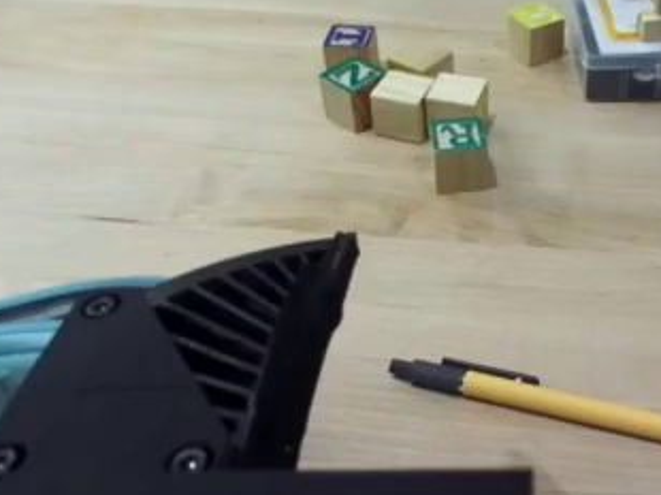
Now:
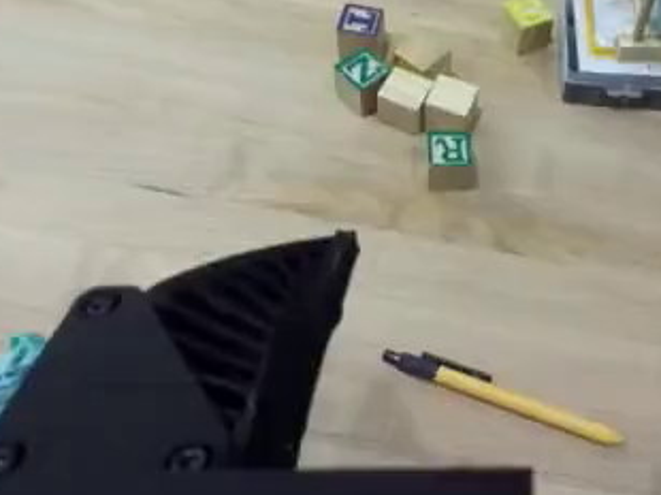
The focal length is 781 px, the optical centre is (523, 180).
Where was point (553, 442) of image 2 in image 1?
[635, 457]
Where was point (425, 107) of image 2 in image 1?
[426, 101]
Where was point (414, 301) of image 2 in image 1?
[428, 307]
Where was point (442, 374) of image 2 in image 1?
[470, 381]
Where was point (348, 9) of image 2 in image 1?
[335, 29]
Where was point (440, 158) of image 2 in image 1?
[447, 144]
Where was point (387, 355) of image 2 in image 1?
[396, 365]
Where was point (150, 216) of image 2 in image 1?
[98, 246]
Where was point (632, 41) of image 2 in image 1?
[655, 16]
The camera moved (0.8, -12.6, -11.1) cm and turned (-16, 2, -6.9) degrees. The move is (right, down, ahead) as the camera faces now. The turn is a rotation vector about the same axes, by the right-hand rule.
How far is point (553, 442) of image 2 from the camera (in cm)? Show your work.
Same point in image 1: (635, 457)
Lens distortion: small
Without the rotation = (635, 457) rotated by (16, -2, 6.9) degrees = (582, 237)
Parallax in y = 237 - 442 = -205 px
Pixels from centre = 237 - 180 = 57 px
Depth = (focal length · move down - pixels from centre · move ahead) / parallax = (781 · (-12.6) - 57 · (-11.1)) / (-205) = (-9840.6 - (-632.7)) / (-205) = -9207.9 / (-205) = 44.9 cm
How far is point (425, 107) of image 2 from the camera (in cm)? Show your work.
Same point in image 1: (426, 101)
Lens distortion: small
Without the rotation = (426, 101) rotated by (16, -2, 6.9) degrees = (415, -147)
Parallax in y = -147 - 107 = -254 px
Pixels from centre = -147 - 180 = -327 px
Depth = (focal length · move down - pixels from centre · move ahead) / parallax = (781 · (-12.6) - (-327) · (-11.1)) / (-254) = (-9840.6 - 3629.7) / (-254) = -13470.3 / (-254) = 53.0 cm
